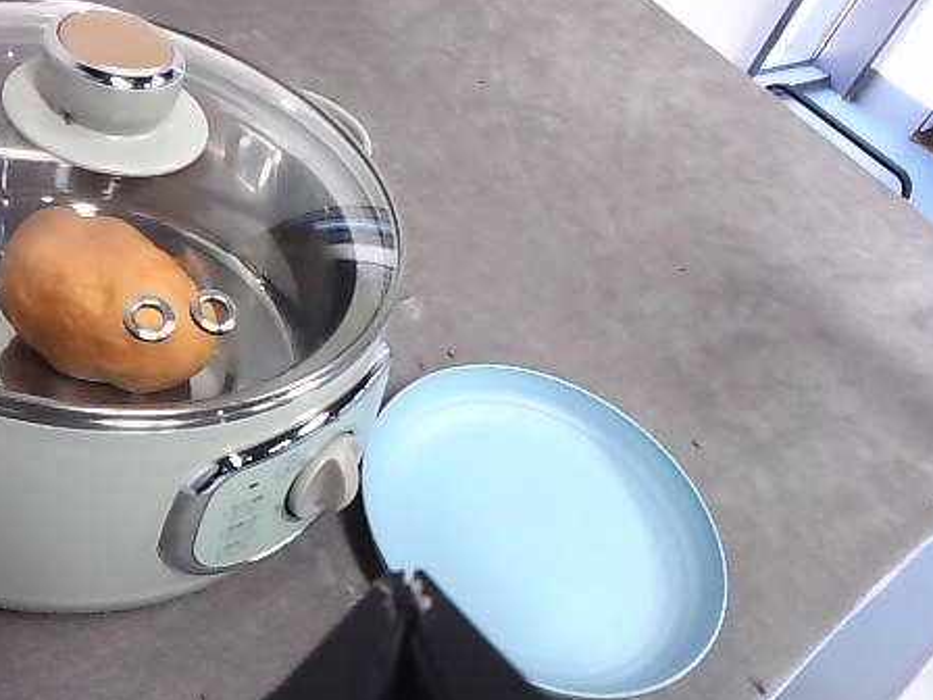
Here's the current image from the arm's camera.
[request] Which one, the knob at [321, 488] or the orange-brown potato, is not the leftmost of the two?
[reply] the knob
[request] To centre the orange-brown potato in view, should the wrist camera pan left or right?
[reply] left
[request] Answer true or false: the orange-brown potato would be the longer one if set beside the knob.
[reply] true
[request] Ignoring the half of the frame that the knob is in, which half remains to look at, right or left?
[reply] right
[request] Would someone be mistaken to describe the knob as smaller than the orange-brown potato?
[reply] no
